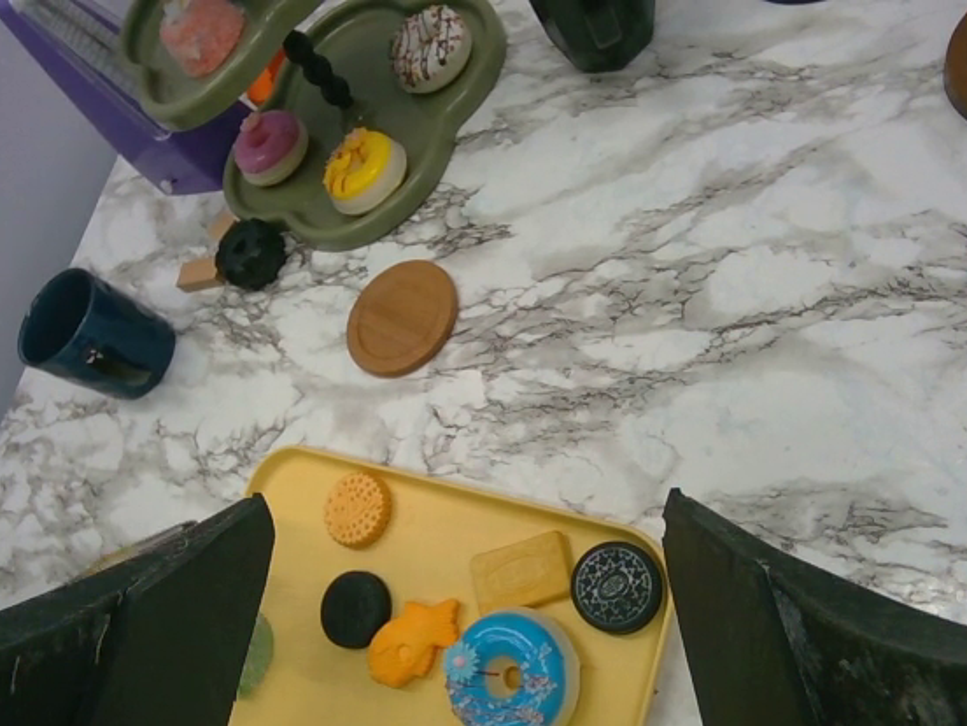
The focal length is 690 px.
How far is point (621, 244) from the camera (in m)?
0.432
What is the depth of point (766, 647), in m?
0.094
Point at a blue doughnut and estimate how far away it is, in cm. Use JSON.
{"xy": [526, 718], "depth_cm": 32.3}
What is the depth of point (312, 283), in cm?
55.1
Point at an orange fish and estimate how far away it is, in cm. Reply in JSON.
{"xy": [405, 647], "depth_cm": 38.3}
